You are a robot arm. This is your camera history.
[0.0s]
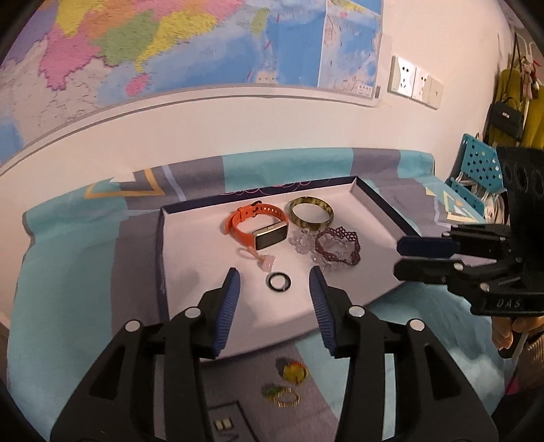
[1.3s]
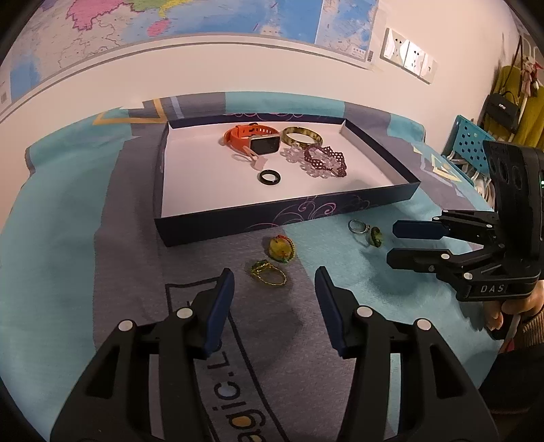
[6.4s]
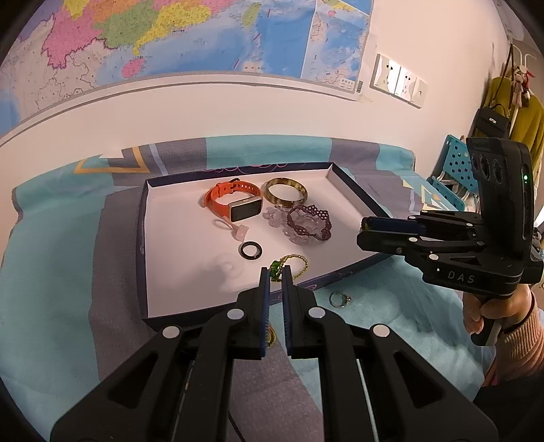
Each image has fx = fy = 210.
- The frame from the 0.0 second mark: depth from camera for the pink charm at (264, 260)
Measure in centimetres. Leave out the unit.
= 21.5
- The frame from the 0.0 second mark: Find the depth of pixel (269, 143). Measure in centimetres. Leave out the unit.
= 33.3
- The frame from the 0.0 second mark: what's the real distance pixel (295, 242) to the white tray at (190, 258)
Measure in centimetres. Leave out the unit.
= 12.0
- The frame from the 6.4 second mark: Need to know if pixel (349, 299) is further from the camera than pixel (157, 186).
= Nope.
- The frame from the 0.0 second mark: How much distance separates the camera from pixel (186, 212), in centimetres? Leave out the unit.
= 24.7
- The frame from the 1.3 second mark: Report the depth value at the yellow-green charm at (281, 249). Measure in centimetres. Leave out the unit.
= 15.5
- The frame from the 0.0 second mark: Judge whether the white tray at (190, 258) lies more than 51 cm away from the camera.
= Nope.
